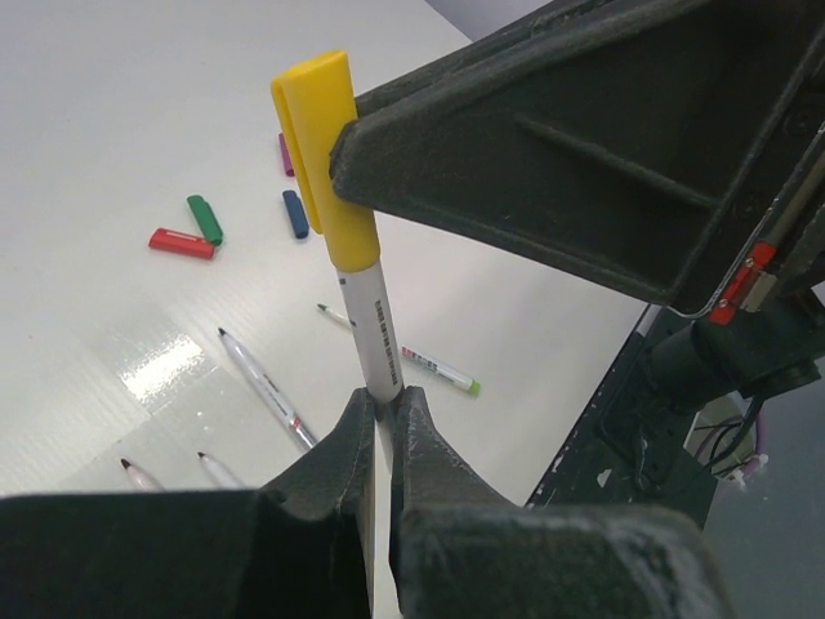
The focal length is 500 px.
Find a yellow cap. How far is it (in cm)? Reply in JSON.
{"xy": [313, 97], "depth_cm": 8.4}
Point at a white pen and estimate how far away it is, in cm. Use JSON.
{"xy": [215, 470], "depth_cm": 28.9}
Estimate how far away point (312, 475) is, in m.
0.088
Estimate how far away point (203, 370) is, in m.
0.318
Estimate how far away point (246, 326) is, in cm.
34.3
